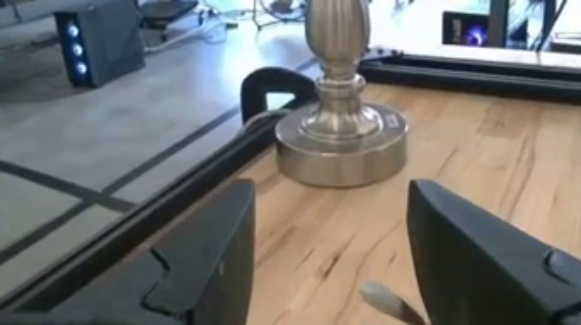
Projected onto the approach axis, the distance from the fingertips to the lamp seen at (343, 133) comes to 36.3 cm.
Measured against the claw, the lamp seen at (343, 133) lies right.
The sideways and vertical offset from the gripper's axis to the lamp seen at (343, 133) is 4.1 cm right and 13.3 cm down.
